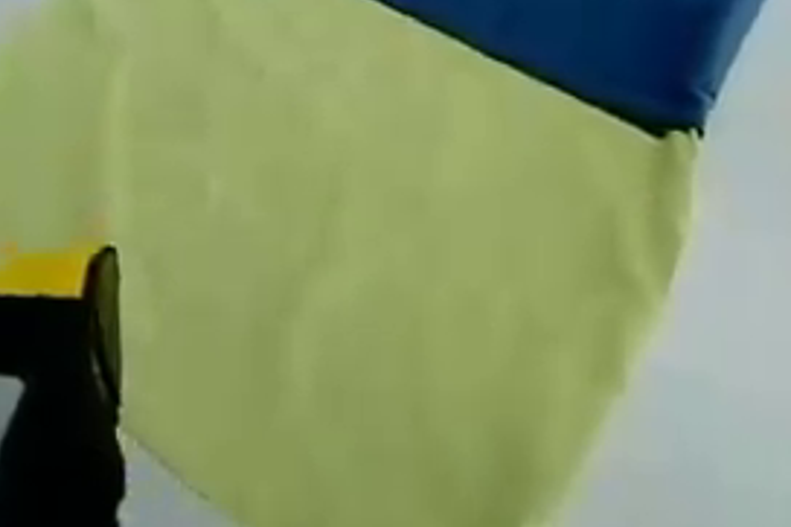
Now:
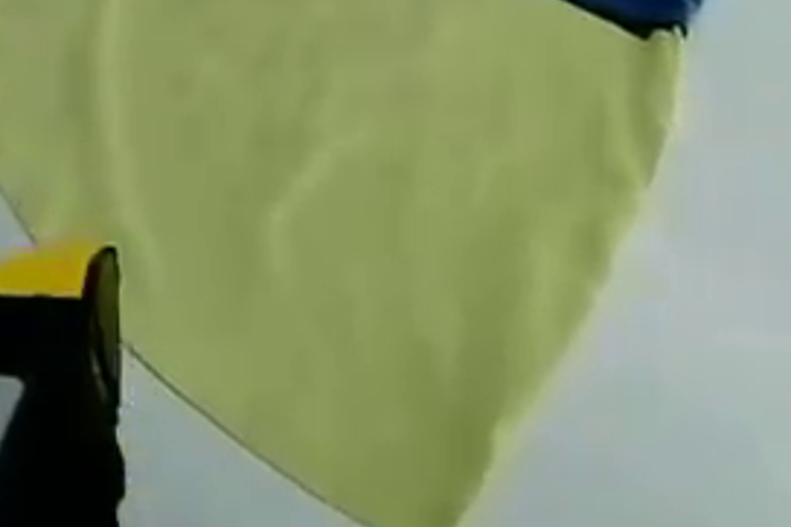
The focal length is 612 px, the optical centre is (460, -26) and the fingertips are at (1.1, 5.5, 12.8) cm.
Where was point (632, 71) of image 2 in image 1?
[647, 174]
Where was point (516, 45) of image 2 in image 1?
[528, 148]
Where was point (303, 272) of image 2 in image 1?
[323, 387]
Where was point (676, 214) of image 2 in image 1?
[690, 311]
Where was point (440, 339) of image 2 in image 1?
[461, 450]
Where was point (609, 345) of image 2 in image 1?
[629, 441]
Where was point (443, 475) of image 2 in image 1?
out of view
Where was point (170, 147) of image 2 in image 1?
[179, 258]
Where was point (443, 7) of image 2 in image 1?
[453, 106]
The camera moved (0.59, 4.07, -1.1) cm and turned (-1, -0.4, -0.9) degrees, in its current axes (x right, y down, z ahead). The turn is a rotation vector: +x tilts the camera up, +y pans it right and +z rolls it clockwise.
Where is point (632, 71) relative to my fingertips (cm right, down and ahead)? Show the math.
In image 1: (647, 174)
Lens distortion: too large to triangulate
Estimated depth ≈ 26.3 cm
Right of the camera ≈ 7.7 cm
Down from the camera ≈ 4.3 cm
Offset = (right, down, depth) − fingertips = (7.7, 4.3, 26.3) − (1.1, 5.5, 12.8) = (6.6, -1.2, 13.5) cm
Between the fingers? no
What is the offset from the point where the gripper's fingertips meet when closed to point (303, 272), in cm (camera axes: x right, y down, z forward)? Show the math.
In image 1: (323, 387)
Lens distortion: too large to triangulate
Estimated depth ≈ 19.6 cm
Right of the camera ≈ -5.6 cm
Down from the camera ≈ 10.6 cm
Offset = (right, down, depth) − fingertips = (-5.6, 10.6, 19.6) − (1.1, 5.5, 12.8) = (-6.7, 5.1, 6.8) cm
Between the fingers? no
